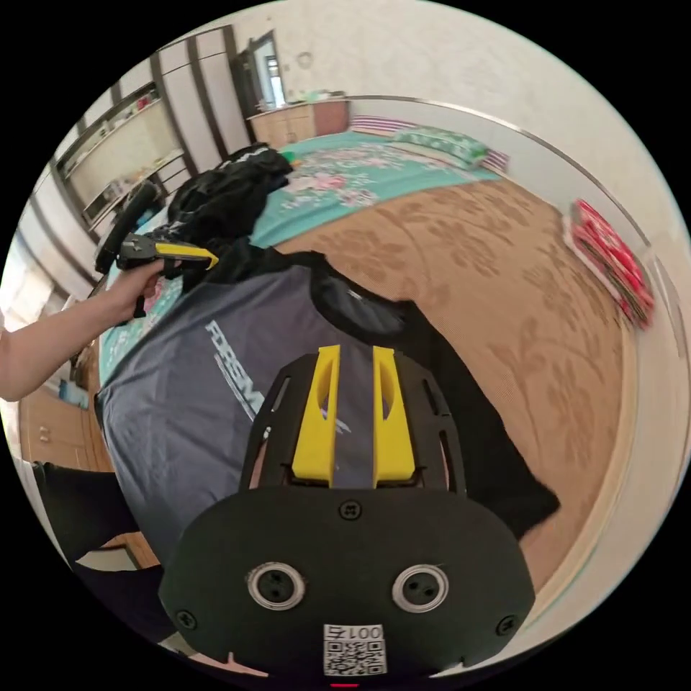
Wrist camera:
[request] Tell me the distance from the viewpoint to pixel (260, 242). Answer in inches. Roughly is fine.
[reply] 9 inches
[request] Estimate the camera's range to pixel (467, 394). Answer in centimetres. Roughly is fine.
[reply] 16 centimetres
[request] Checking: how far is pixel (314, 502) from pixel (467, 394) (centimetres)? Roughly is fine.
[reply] 16 centimetres
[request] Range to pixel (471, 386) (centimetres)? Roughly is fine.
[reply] 16 centimetres
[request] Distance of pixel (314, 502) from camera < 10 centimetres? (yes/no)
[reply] yes
